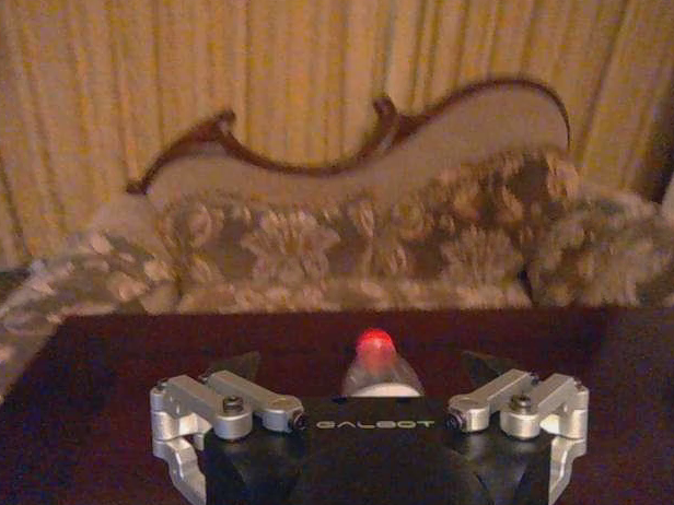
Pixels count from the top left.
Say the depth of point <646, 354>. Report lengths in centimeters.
Point <646, 354> sits about 46.0 cm away.
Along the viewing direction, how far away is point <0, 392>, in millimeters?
683 mm from the camera.
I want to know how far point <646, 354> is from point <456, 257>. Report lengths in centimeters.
About 100.3 cm apart.
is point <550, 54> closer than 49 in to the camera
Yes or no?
no
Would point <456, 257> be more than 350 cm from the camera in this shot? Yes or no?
no
